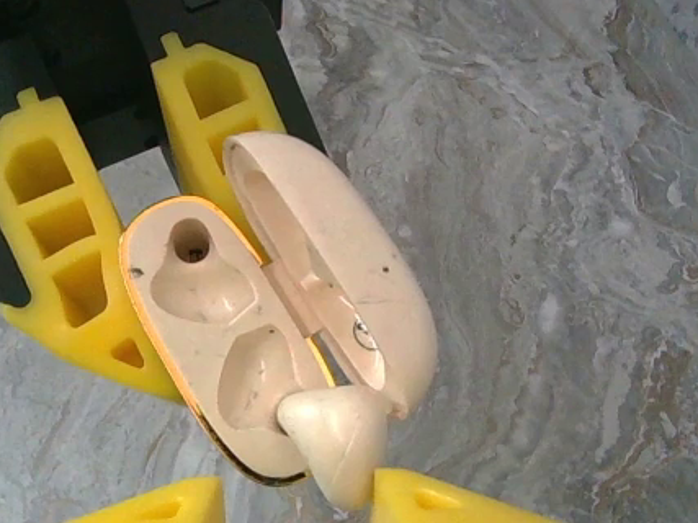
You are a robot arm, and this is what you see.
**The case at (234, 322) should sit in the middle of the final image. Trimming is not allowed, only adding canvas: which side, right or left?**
left

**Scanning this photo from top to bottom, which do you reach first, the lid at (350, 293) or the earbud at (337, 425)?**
the lid

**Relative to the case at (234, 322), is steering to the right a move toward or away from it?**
away from

